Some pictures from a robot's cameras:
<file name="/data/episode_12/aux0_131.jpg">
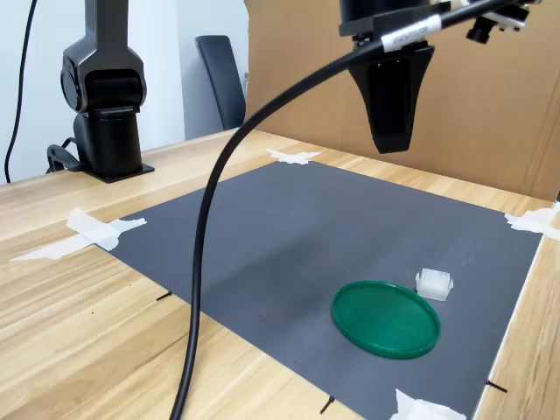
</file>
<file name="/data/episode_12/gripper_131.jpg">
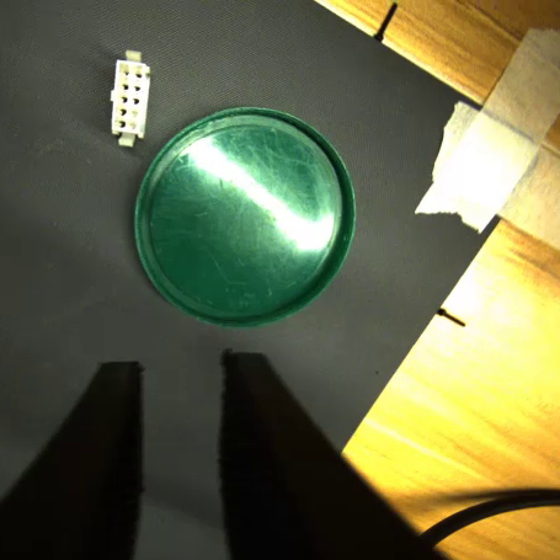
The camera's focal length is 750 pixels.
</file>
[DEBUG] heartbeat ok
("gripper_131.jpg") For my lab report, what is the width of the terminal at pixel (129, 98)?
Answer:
0.012 metres
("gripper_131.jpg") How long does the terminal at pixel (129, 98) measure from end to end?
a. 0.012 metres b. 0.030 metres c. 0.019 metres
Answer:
b.
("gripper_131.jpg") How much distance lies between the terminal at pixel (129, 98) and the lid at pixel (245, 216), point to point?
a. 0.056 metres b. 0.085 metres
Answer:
a.
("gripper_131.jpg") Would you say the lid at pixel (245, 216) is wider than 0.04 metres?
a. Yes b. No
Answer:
a.
